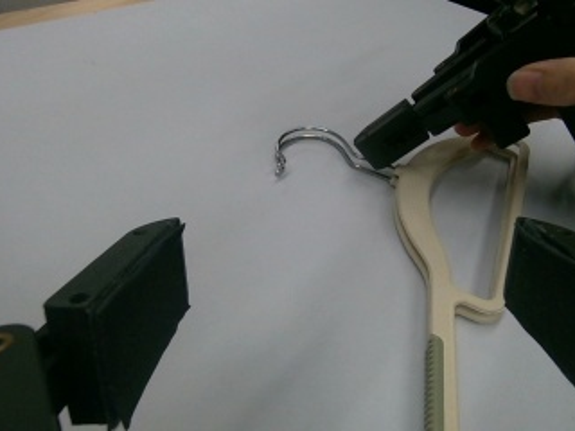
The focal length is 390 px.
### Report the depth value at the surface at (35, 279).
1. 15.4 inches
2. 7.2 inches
2

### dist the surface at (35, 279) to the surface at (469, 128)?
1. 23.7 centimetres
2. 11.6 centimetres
1

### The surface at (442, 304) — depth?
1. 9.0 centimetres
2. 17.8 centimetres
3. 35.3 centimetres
2

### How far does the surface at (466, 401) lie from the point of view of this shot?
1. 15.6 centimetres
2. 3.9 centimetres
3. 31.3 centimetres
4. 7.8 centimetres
1

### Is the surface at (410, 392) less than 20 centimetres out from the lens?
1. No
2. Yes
2

